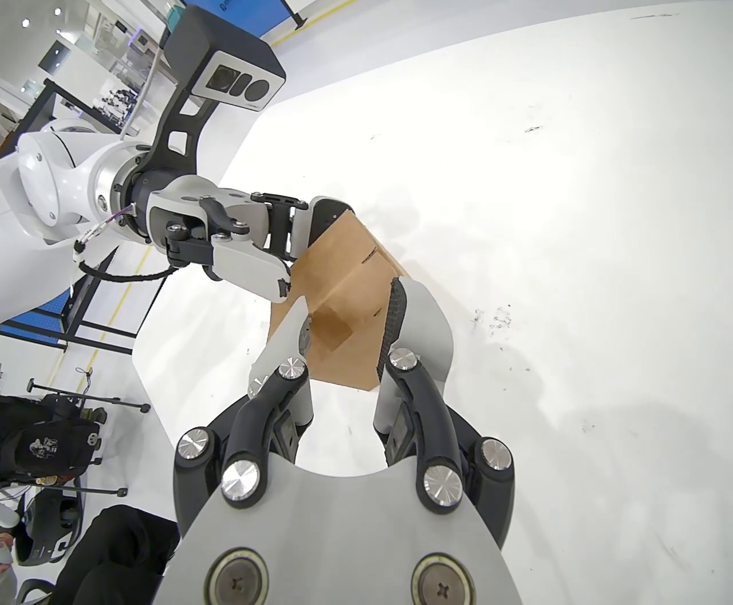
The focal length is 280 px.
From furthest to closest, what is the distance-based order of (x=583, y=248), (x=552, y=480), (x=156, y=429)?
(x=156, y=429)
(x=583, y=248)
(x=552, y=480)

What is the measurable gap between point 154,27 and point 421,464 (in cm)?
452.4

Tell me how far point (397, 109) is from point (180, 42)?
10.12 inches

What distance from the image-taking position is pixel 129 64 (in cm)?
309.0

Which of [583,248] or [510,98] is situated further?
[510,98]

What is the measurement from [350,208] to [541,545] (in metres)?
0.234

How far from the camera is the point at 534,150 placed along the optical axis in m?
0.208

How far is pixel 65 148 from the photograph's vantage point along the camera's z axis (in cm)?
19.0

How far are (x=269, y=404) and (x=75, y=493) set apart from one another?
268.9 centimetres

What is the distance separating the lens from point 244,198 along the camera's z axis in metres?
0.193

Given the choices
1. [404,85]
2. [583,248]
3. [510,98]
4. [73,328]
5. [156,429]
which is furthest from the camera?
[156,429]

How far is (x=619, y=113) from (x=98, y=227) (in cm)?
37.9

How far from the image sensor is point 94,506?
1507 mm

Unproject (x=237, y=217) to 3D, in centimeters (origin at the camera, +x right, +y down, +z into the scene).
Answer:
(-7.9, -4.7, 18.1)

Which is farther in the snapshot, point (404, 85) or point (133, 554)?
point (133, 554)

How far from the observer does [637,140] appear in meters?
0.166

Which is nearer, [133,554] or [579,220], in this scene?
[579,220]

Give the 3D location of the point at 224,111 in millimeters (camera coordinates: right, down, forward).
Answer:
(-1430, -1928, 2899)

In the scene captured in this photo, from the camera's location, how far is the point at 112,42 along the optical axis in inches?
114.77

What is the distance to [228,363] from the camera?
13.08 inches

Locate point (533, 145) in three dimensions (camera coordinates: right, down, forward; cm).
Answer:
(14.3, -11.5, 21.0)

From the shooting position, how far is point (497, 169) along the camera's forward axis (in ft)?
0.725

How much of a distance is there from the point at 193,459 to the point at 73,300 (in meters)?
1.543
